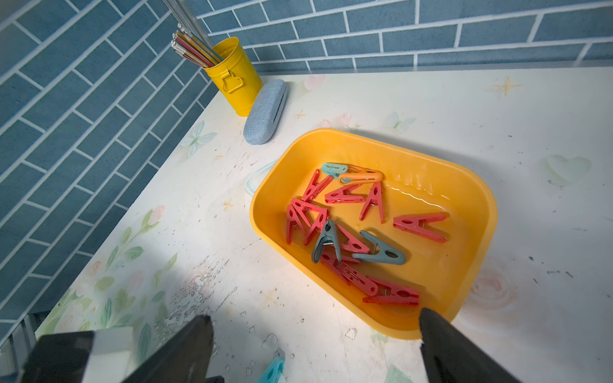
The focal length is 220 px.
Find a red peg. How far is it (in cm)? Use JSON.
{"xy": [373, 200], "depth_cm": 29.1}
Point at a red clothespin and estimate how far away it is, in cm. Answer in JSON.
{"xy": [412, 224], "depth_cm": 25.7}
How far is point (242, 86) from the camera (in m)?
0.460
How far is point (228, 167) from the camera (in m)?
0.453
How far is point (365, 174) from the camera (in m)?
0.299
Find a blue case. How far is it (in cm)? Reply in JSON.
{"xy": [265, 115], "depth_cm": 42.7}
